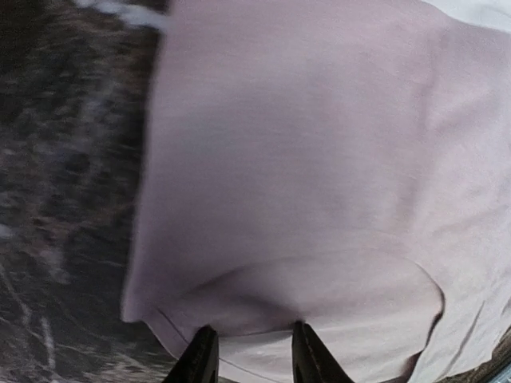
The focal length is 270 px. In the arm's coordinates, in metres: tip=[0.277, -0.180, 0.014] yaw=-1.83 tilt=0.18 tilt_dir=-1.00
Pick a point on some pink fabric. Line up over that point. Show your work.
Pink fabric: pixel (327, 175)
Where the gripper would land: (254, 333)
Gap right in the picture ≈ 0.022 m
Gap up in the picture ≈ 0.060 m
Picture right, in the arm's axes = (cos(yaw), sin(yaw)) = (cos(-1.83), sin(-1.83)) = (-0.256, -0.967)
Picture up, in the arm's axes = (-sin(yaw), cos(yaw)) = (0.967, -0.256)
Move = gap right × picture right + gap up × picture up = 0.022 × (-0.256, -0.967) + 0.060 × (0.967, -0.256) = (0.052, -0.037) m
Target = tip + move = (0.277, -0.180) + (0.052, -0.037) = (0.329, -0.217) m
Distance to move = √(0.052² + (-0.037)²) = 0.064 m
Lined up before moving (within 0.02 m)? 0.064 ≥ 0.02, so no
